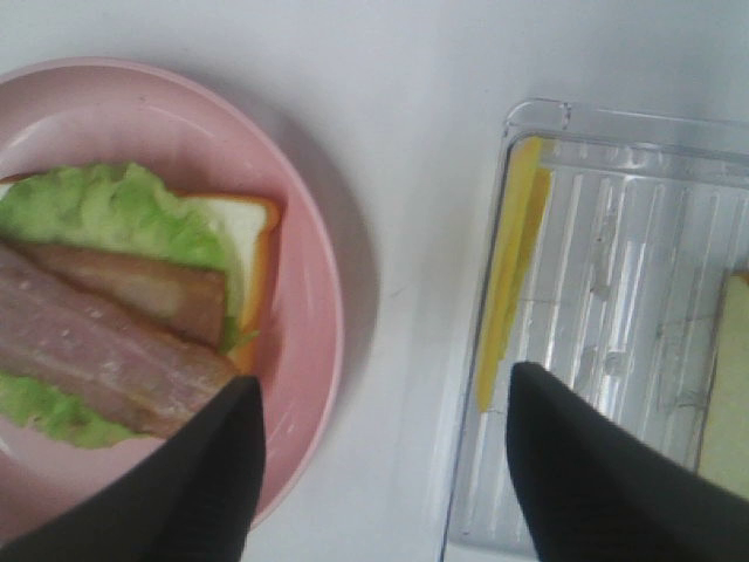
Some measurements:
The displacement from the fingertips to the pink plate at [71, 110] in the end-effector frame is 13.3 cm left, 4.7 cm up and 17.3 cm forward.
